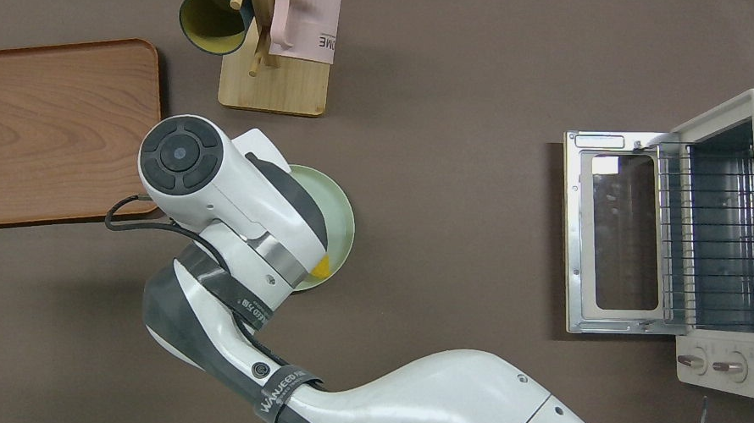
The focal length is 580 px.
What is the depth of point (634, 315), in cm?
80.8
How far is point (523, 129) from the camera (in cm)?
87.4
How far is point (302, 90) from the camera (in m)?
0.865
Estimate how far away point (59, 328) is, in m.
0.838
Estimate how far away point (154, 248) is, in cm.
85.0
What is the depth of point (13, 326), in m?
0.837
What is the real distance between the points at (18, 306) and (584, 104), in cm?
89.1
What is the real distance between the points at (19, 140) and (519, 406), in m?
0.784
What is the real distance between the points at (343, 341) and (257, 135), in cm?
35.2
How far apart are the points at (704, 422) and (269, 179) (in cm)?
75.2
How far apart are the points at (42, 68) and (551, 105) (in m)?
0.769
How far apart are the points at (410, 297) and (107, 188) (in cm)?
47.2
